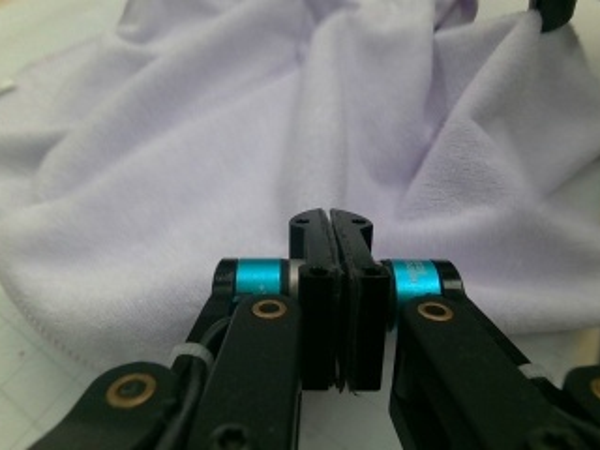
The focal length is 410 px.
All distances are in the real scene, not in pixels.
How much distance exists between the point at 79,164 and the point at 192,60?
9.0 centimetres

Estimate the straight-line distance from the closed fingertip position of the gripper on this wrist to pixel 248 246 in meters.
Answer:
0.069

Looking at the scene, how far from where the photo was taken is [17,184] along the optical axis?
22.9 centimetres

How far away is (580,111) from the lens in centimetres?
23.2

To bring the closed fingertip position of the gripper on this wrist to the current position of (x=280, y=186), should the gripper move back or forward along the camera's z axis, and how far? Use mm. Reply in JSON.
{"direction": "forward", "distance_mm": 85}

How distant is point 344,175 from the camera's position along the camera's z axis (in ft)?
0.631

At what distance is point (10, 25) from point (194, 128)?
26.5cm

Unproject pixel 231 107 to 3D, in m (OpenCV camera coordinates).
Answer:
(-0.040, -0.068, 0.235)

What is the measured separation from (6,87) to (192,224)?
21.9 cm

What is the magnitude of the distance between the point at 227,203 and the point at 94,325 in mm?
83

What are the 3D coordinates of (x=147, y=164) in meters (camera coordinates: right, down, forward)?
(-0.077, -0.031, 0.203)

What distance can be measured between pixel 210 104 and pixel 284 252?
0.387ft

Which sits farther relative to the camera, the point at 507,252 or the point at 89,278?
the point at 507,252

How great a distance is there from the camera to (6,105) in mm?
277

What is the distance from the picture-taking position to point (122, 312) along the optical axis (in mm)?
138

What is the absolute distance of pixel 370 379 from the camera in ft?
0.262

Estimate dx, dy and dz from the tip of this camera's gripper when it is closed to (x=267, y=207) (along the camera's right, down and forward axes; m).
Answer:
(-0.022, -0.016, 0.079)

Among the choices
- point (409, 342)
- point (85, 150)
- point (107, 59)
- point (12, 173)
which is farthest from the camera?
point (107, 59)

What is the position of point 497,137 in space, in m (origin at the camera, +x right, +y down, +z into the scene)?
(0.097, -0.043, 0.203)

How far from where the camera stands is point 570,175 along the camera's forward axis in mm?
221

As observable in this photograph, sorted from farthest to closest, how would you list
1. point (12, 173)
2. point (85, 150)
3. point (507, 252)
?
1. point (12, 173)
2. point (85, 150)
3. point (507, 252)

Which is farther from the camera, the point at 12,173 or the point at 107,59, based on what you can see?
the point at 107,59

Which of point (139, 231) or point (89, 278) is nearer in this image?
point (89, 278)

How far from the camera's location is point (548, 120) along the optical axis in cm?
23.1

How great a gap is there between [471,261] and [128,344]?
14.3 centimetres

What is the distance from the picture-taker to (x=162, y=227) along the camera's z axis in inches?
7.32

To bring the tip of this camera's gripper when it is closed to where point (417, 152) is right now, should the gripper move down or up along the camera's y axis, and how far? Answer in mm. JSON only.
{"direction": "up", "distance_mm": 45}
